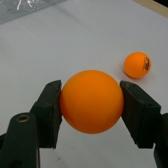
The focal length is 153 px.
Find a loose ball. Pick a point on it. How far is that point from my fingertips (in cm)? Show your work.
Where the fingertips would meet: pixel (90, 92), depth ~ 11.2 cm
Loose ball: pixel (138, 64), depth ~ 21.9 cm
Ahead = object depth - fingertip depth = 21.9 - 11.2 = 10.7 cm
Right of the fingertips ~ 7.8 cm
Down from the fingertips ~ -3.4 cm
Straight-line distance = sqrt(ahead**2 + right**2 + down**2) = sqrt(10.7**2 + 7.8**2 + (-3.4)**2) = 13.7 cm
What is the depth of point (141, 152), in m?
0.18
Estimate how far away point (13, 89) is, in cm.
21.5
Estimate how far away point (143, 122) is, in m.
0.07
